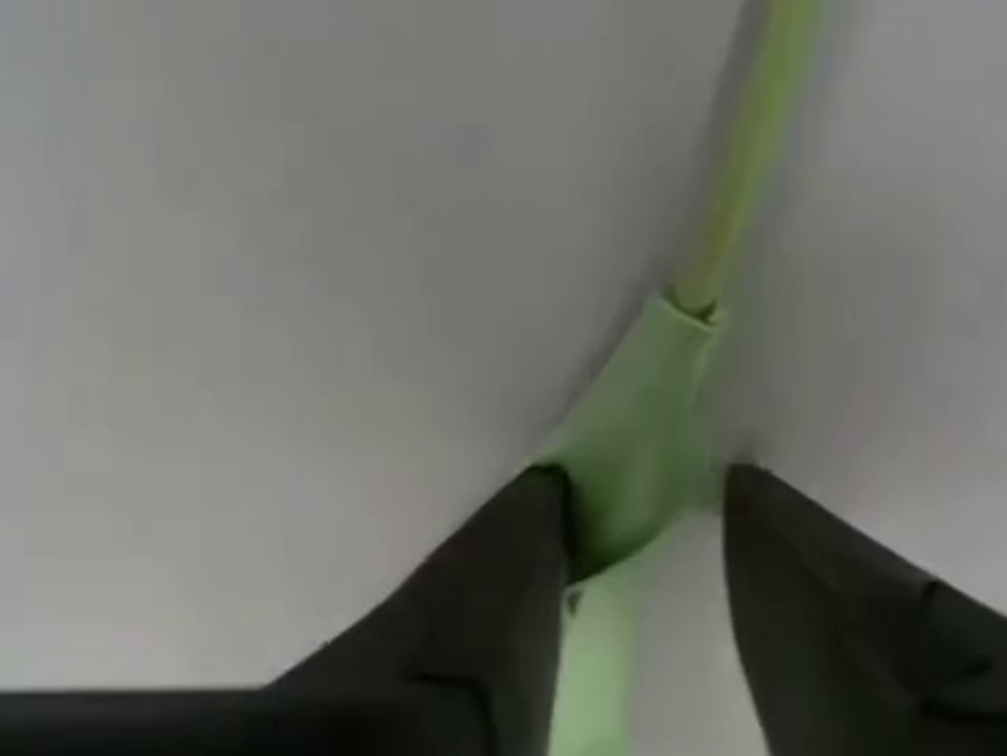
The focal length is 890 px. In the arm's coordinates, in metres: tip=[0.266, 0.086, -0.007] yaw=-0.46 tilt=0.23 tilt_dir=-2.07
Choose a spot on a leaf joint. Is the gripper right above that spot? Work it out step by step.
Leaf joint: pixel (634, 418)
Spot straight below the gripper: (644, 508)
Gap right in the image ≈ -0.003 m
Gap up in the image ≈ 0.017 m
Image right, in the arm's axes = (cos(yaw), sin(yaw)) = (cos(-0.46), sin(-0.46)) = (0.896, -0.444)
Image up, in the arm's axes = (-sin(yaw), cos(yaw)) = (0.444, 0.896)
Move = gap right × image right + gap up × image up = -0.003 × (0.896, -0.444) + 0.017 × (0.444, 0.896) = (0.005, 0.017) m
New position = tip + move = (0.266, 0.086) + (0.005, 0.017) = (0.271, 0.103) m
Distance to move = √(0.005² + 0.017²) = 0.018 m
Lined up (within 0.02 m)? 0.018 < 0.02, so yes
